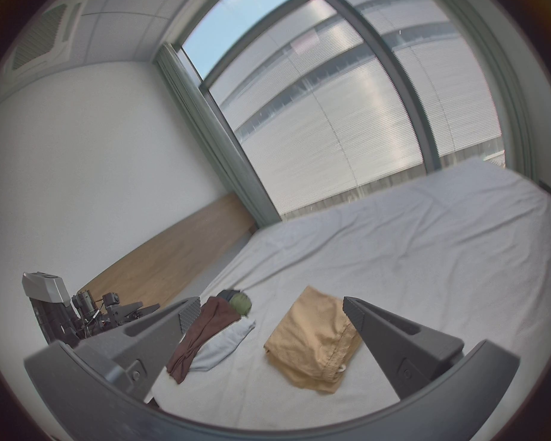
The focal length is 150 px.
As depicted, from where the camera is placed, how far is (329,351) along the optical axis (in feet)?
0.910

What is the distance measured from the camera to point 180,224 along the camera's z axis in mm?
1011

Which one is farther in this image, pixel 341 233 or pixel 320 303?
pixel 341 233

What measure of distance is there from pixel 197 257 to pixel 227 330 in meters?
0.682

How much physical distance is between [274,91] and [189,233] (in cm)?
131.4

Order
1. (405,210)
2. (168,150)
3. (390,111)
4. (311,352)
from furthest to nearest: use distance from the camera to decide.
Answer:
(168,150) → (390,111) → (405,210) → (311,352)

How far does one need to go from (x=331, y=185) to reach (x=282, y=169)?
0.446m

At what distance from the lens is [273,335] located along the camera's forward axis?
1.295 feet

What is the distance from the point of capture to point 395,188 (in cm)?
86.4

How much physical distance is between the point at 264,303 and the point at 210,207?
95.5cm

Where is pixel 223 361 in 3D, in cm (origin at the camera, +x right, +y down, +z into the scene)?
(-17.4, 48.4, 40.0)

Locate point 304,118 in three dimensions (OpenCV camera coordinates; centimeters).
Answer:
(23.2, -78.6, 106.3)

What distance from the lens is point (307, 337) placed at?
1.081 feet

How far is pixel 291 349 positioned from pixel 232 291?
17.72 inches

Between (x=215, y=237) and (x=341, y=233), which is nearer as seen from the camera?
(x=341, y=233)

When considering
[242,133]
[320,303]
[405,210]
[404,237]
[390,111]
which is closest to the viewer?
[320,303]

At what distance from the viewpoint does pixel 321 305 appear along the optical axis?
0.428m

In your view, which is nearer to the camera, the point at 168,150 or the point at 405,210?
the point at 405,210

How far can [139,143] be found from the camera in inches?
35.59

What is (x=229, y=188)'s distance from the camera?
4.949 feet

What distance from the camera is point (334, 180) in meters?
1.177

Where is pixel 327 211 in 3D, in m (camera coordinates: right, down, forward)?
(0.391, -0.069, 1.125)

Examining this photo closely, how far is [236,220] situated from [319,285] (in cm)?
106.0
